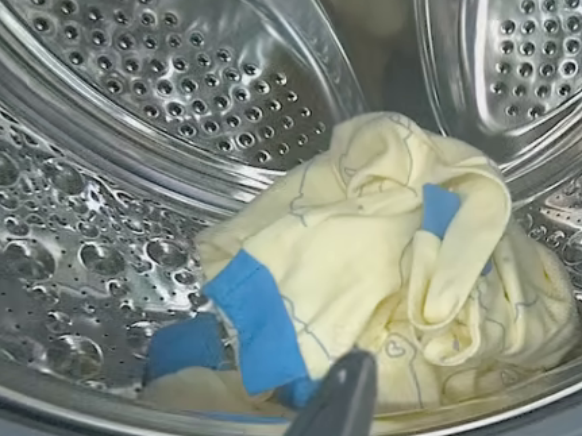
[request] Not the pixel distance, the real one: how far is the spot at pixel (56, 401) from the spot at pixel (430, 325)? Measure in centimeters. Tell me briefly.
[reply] Around 13.7 cm.
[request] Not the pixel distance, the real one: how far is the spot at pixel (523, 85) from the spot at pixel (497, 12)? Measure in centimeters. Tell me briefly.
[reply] Around 5.2 cm.
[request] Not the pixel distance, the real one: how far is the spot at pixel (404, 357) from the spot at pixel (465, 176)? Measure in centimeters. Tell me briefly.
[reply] Around 8.9 cm.
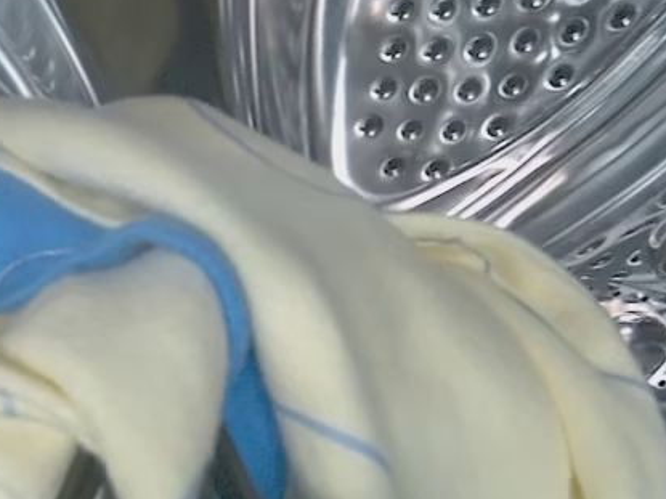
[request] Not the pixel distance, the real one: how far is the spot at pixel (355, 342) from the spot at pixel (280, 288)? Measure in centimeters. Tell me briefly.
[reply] Around 1.5 cm.
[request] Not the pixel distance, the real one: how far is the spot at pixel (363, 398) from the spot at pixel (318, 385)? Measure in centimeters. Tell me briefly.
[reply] Around 0.6 cm.
